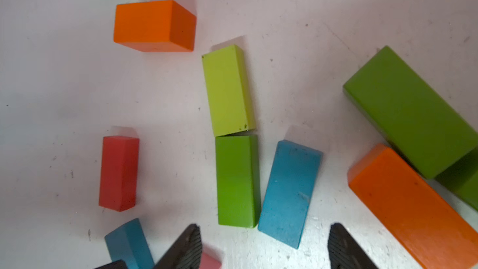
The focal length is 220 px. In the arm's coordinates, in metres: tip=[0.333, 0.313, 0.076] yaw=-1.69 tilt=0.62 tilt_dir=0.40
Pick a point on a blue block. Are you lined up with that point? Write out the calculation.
Blue block: pixel (290, 192)
Where the gripper would land if lowered vertically: (295, 198)
Gap right in the picture: about -0.003 m
Gap up in the picture: about 0.003 m
Picture right, in the arm's axes = (cos(yaw), sin(yaw)) = (cos(-1.69), sin(-1.69)) = (-0.119, -0.993)
Picture up, in the arm's axes = (-sin(yaw), cos(yaw)) = (0.993, -0.119)
Move = gap right * picture right + gap up * picture up = -0.003 * (-0.119, -0.993) + 0.003 * (0.993, -0.119) = (0.003, 0.003) m
Goal = tip + move = (0.333, 0.313) + (0.003, 0.003) = (0.336, 0.316) m
Length of the move = sqrt(0.003^2 + 0.003^2) = 0.004 m
Lined up (within 0.02 m)? 0.004 < 0.02, so yes
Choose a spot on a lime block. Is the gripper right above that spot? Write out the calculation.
Lime block: pixel (228, 91)
Where the gripper would land if lowered vertically: (295, 198)
Gap right in the picture: about -0.049 m
Gap up in the picture: about 0.068 m
Picture right, in the arm's axes = (cos(yaw), sin(yaw)) = (cos(-1.69), sin(-1.69)) = (-0.119, -0.993)
Picture up, in the arm's axes = (-sin(yaw), cos(yaw)) = (0.993, -0.119)
Move = gap right * picture right + gap up * picture up = -0.049 * (-0.119, -0.993) + 0.068 * (0.993, -0.119) = (0.073, 0.041) m
Goal = tip + move = (0.333, 0.313) + (0.073, 0.041) = (0.406, 0.354) m
Length of the move = sqrt(0.073^2 + 0.041^2) = 0.084 m
Lined up (within 0.02 m)? 0.084 >= 0.02, so no
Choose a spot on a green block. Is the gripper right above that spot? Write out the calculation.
Green block: pixel (238, 182)
Where the gripper would land if lowered vertically: (295, 198)
Gap right in the picture: about -0.041 m
Gap up in the picture: about 0.007 m
Picture right, in the arm's axes = (cos(yaw), sin(yaw)) = (cos(-1.69), sin(-1.69)) = (-0.119, -0.993)
Picture up, in the arm's axes = (-sin(yaw), cos(yaw)) = (0.993, -0.119)
Move = gap right * picture right + gap up * picture up = -0.041 * (-0.119, -0.993) + 0.007 * (0.993, -0.119) = (0.012, 0.040) m
Goal = tip + move = (0.333, 0.313) + (0.012, 0.040) = (0.345, 0.353) m
Length of the move = sqrt(0.012^2 + 0.040^2) = 0.042 m
Lined up (within 0.02 m)? 0.042 >= 0.02, so no
